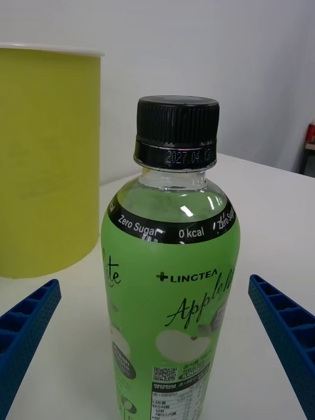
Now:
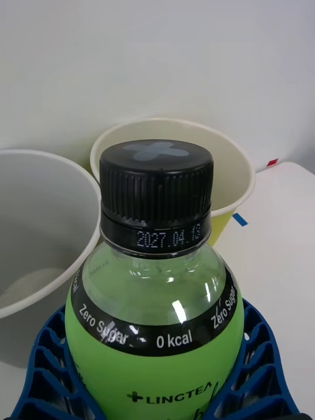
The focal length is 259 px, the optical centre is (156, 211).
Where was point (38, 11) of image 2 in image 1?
out of view
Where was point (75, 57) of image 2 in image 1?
out of view
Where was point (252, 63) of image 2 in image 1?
[115, 18]
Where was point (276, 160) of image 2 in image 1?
hidden
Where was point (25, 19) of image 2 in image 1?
out of view
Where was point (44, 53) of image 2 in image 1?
out of view
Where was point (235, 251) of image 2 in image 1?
hidden
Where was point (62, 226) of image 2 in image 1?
out of view
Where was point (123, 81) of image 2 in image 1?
out of view
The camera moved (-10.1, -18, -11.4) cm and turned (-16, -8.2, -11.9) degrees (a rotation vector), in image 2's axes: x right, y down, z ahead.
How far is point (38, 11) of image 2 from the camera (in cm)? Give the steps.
Same point in image 1: out of view, so can't triangulate
Estimated depth: about 24.7 cm
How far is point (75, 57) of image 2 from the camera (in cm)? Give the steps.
Same point in image 1: out of view, so can't triangulate
Estimated depth: about 28.8 cm
